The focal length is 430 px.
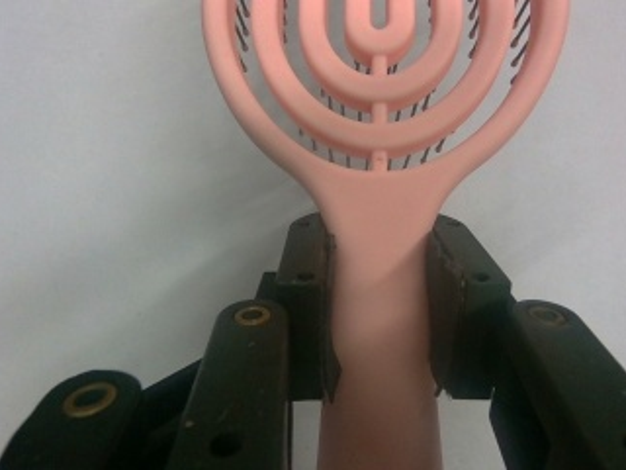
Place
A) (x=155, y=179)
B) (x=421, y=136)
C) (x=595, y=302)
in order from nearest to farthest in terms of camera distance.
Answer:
(x=421, y=136) → (x=595, y=302) → (x=155, y=179)

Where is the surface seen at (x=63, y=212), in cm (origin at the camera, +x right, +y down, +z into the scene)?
(-9.1, -0.8, 16.0)

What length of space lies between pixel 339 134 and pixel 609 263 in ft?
0.396

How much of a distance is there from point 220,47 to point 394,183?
4.0 cm

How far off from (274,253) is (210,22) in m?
0.085

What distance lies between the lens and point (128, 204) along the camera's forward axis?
15.9 cm

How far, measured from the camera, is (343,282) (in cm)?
8.2

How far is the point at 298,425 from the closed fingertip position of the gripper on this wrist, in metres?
0.061

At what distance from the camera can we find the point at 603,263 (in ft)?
0.466

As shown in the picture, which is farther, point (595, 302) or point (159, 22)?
point (159, 22)

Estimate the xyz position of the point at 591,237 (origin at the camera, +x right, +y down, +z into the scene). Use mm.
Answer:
(99, 1, 144)

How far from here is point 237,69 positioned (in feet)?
0.260

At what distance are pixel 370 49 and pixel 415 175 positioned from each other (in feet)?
0.081

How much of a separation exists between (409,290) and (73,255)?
0.128 m

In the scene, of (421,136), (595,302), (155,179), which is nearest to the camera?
(421,136)

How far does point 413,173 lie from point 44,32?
181 mm

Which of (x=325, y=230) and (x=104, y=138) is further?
(x=104, y=138)

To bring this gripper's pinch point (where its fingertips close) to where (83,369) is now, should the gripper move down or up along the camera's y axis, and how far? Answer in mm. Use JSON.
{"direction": "down", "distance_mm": 37}

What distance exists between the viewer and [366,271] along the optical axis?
81 mm

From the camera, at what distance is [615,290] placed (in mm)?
139

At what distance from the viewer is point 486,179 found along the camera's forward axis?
0.500 feet

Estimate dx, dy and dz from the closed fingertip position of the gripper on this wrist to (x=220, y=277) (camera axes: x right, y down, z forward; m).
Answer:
(-0.048, 0.007, 0.037)

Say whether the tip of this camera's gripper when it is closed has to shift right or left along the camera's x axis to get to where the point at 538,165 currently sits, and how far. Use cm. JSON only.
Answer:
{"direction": "right", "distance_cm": 6.8}

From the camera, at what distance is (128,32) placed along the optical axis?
0.179 m

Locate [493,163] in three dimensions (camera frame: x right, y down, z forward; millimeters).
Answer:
(67, -26, 154)

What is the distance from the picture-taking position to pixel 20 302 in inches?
5.99

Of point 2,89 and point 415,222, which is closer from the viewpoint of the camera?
point 415,222
